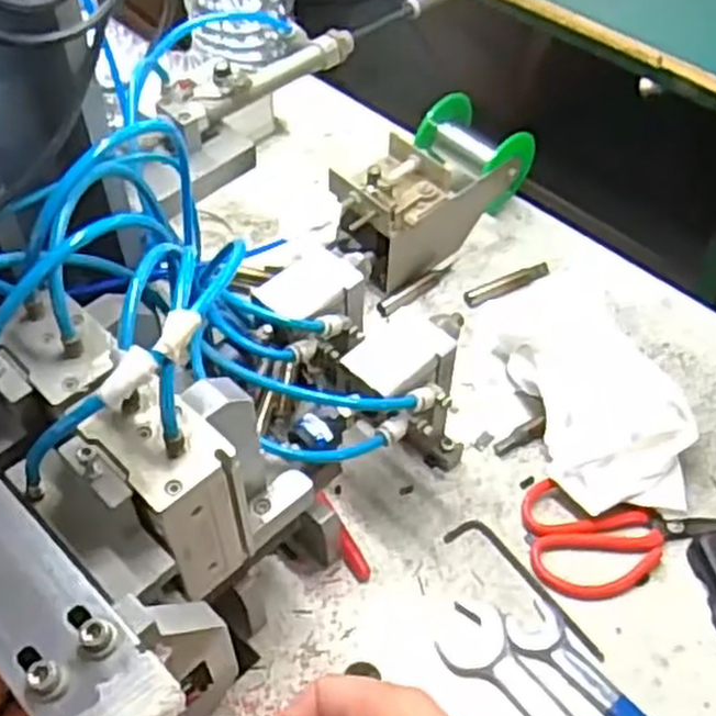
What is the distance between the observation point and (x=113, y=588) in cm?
35.0

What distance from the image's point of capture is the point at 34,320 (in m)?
0.406

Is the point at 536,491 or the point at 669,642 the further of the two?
the point at 536,491

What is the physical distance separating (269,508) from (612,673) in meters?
0.218

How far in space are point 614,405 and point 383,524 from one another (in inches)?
6.56

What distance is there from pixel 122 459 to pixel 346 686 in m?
0.129

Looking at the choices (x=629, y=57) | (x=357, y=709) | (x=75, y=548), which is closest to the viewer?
(x=357, y=709)

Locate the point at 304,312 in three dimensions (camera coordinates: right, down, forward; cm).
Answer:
(-3.3, -2.8, 52.7)

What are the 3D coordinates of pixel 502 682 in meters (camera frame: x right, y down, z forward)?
(0.081, 0.182, 0.484)

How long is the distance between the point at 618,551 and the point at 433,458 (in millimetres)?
128

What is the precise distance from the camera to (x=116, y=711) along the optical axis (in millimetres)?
274

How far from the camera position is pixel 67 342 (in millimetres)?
388

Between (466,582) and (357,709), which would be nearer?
(357,709)

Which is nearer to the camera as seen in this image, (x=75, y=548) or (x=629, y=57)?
(x=75, y=548)

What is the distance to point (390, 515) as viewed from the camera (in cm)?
55.3

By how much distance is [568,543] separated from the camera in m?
0.536

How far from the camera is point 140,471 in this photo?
0.355 m

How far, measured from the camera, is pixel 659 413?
1.794 ft

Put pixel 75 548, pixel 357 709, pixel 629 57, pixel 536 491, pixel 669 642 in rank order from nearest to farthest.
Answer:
1. pixel 357 709
2. pixel 75 548
3. pixel 669 642
4. pixel 536 491
5. pixel 629 57

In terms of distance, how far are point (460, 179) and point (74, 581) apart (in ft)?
1.579

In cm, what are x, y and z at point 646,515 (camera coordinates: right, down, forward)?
(18.0, 9.8, 54.2)

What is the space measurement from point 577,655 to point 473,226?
35.7 centimetres

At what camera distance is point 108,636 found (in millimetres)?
286
